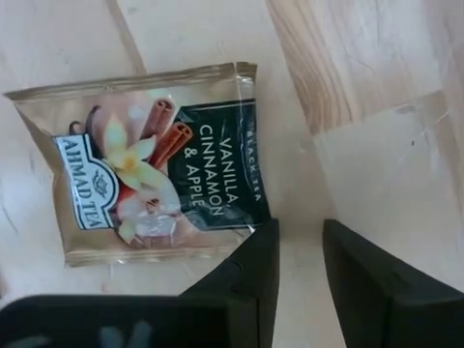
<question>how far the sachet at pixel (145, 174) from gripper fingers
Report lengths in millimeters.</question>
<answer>roughly 56 millimeters</answer>
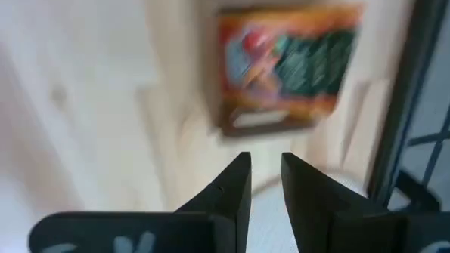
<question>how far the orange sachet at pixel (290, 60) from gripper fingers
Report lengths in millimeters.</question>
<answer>roughly 77 millimeters</answer>
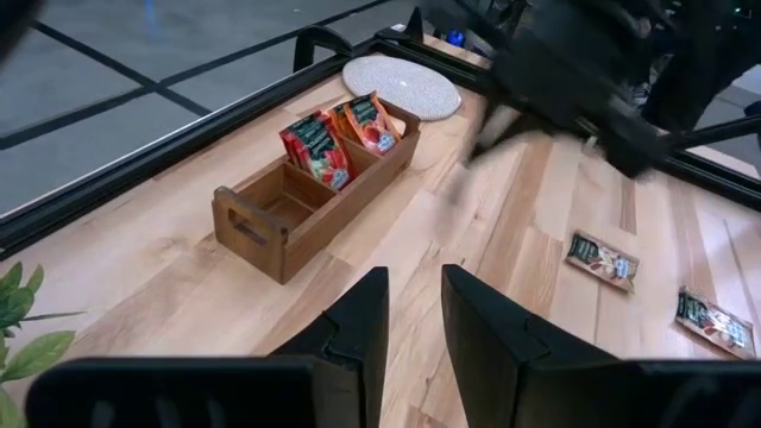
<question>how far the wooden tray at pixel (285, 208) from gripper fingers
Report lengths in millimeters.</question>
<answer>roughly 291 millimeters</answer>
